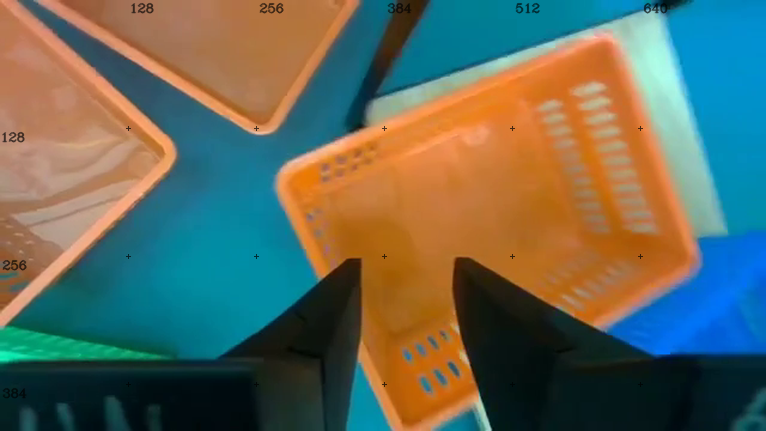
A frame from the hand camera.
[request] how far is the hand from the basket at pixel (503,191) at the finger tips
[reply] Distance from the fingertips to the basket at pixel (503,191): 155 mm.
